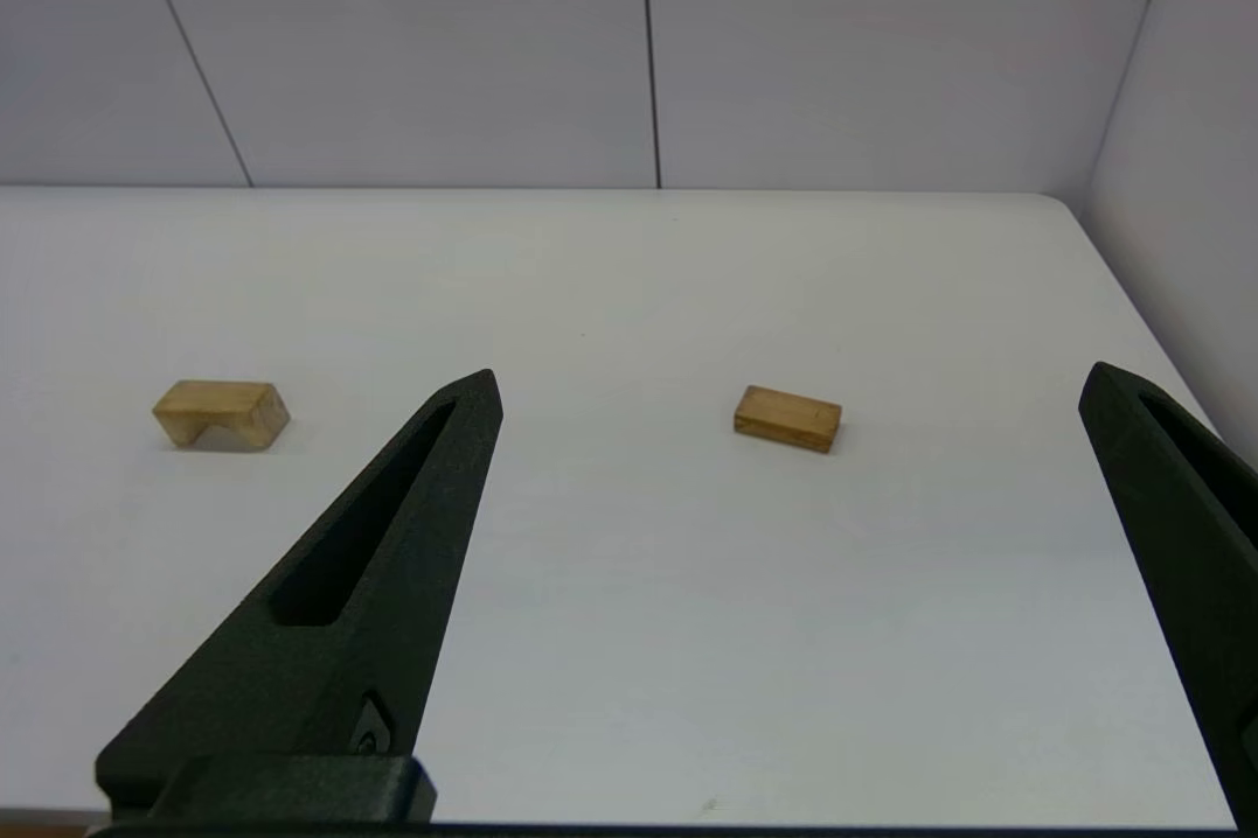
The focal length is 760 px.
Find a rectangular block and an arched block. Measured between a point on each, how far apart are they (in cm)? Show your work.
Rectangular block: at (787, 419), depth ~ 42.9 cm
Arched block: at (221, 413), depth ~ 42.2 cm
Offset in the image plane ~ 32.0 cm
Depth offset = 42.9 - 42.2 = 0.7 cm
Straight-line distance = sqrt(offset in the image plane**2 + depth offset**2) = sqrt(32.0**2 + 0.7**2) = 32.0 cm
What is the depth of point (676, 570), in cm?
36.6
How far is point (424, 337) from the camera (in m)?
0.52
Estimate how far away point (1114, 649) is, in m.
0.33
